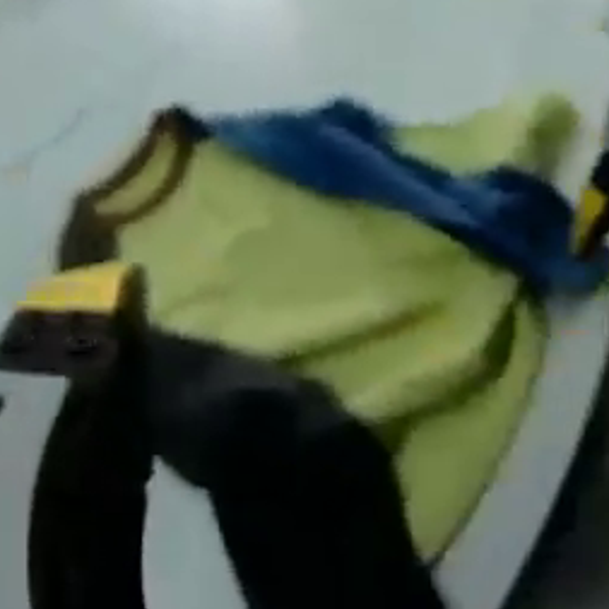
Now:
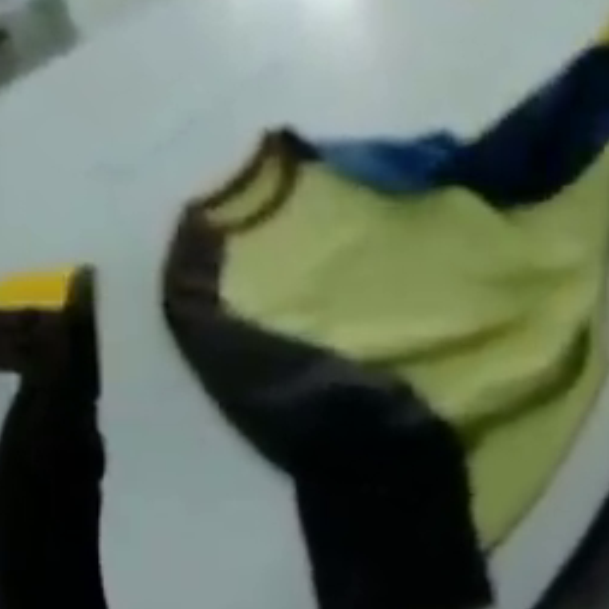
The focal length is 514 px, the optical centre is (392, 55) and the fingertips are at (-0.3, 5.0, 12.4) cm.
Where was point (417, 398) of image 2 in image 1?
[331, 396]
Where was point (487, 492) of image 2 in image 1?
[420, 496]
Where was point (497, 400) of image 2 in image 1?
[420, 393]
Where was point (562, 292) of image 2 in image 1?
[483, 271]
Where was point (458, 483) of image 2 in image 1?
[389, 488]
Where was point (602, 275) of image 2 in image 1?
[527, 250]
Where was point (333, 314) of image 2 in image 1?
[234, 306]
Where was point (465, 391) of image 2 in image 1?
[385, 384]
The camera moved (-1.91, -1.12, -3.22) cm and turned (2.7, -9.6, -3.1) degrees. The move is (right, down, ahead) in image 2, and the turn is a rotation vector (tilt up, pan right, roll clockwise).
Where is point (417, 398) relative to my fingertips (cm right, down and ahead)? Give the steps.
Same point in image 1: (331, 396)
Lens distortion: too large to triangulate
Depth by eye ≈ 24.9 cm
Right of the camera ≈ 1.5 cm
Down from the camera ≈ 19.9 cm
From the fingertips = (right, down, depth) − fingertips = (1.5, 19.9, 24.9) − (-0.3, 5.0, 12.4) = (1.8, 14.9, 12.5) cm
Between the fingers? no
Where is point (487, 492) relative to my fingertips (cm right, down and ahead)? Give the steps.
Same point in image 1: (420, 496)
Lens distortion: too large to triangulate
Depth by eye ≈ 19.6 cm
Right of the camera ≈ 5.1 cm
Down from the camera ≈ 23.4 cm
From the fingertips = (right, down, depth) − fingertips = (5.1, 23.4, 19.6) − (-0.3, 5.0, 12.4) = (5.4, 18.4, 7.2) cm
Between the fingers? no
